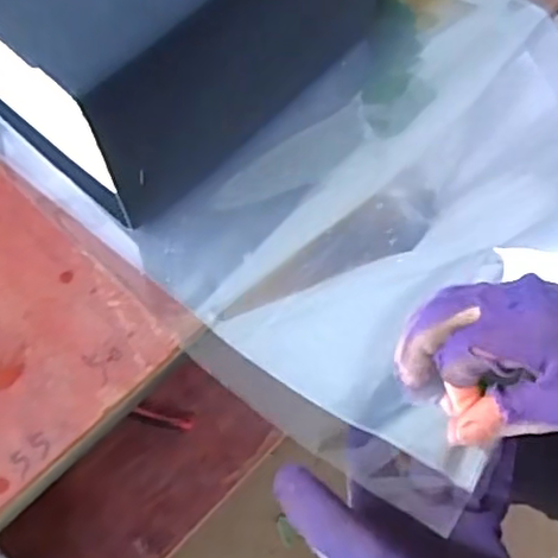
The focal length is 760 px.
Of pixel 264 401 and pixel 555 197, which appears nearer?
pixel 264 401

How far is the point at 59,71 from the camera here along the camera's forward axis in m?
0.33

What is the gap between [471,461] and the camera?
1.266 feet

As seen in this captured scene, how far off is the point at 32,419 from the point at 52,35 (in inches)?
7.62

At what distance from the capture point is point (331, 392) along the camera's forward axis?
41.0 cm

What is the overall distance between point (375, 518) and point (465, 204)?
21.6 centimetres

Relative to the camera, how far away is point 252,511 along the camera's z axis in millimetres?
1134

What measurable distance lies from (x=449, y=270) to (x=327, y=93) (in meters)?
0.14

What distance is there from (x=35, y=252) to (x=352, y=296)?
0.18m

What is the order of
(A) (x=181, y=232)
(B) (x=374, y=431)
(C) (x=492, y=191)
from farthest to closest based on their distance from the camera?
(C) (x=492, y=191) → (A) (x=181, y=232) → (B) (x=374, y=431)

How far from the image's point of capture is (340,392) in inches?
16.13

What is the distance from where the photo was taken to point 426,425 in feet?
1.30

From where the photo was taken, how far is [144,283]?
432 millimetres

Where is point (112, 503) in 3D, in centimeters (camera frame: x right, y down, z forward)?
(-18.2, 24.5, 87.0)

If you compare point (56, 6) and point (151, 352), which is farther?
point (151, 352)

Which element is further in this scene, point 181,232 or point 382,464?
point 181,232

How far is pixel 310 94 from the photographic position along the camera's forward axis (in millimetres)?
487

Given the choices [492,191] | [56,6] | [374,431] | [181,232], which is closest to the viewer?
[56,6]

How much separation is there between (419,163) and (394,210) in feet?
0.14

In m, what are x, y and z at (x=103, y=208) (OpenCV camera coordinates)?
(-0.102, -0.042, 0.449)

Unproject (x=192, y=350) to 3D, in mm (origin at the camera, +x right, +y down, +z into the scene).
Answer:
(-46, 38, 420)

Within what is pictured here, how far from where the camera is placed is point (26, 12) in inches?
13.65

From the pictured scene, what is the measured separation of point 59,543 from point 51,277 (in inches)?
20.21
